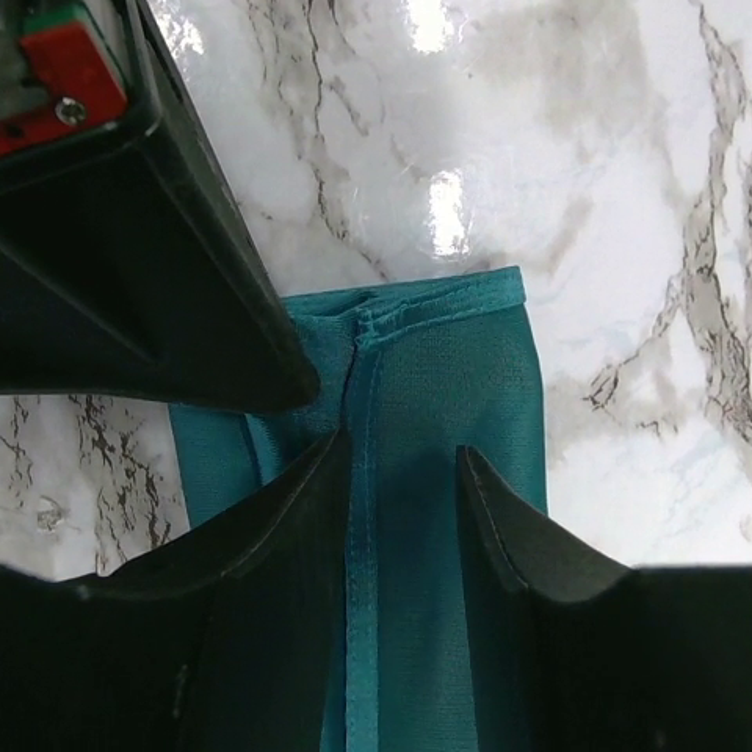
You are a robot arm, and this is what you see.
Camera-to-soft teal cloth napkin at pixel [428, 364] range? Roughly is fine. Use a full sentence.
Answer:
The camera is separated from the soft teal cloth napkin by 0.16 metres.
